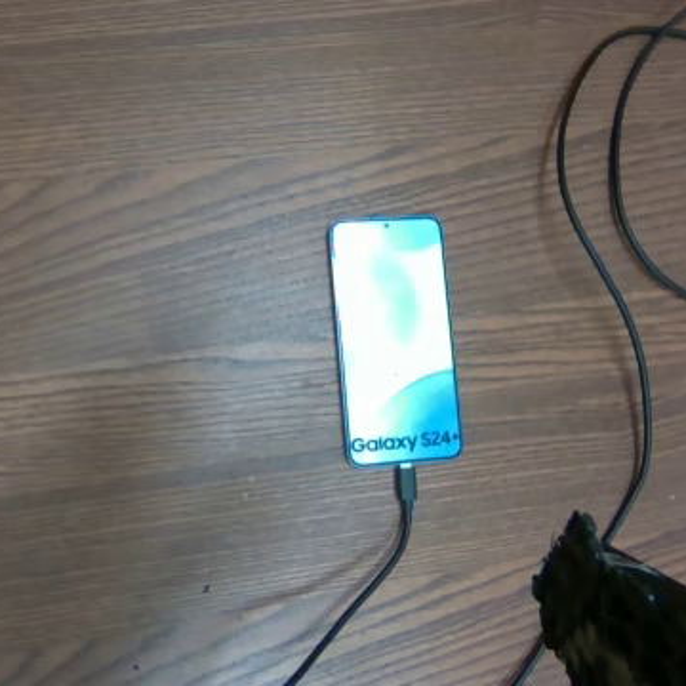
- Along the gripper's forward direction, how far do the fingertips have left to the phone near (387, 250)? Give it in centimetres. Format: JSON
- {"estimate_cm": 31.7}
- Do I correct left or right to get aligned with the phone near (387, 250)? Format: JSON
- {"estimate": "right"}
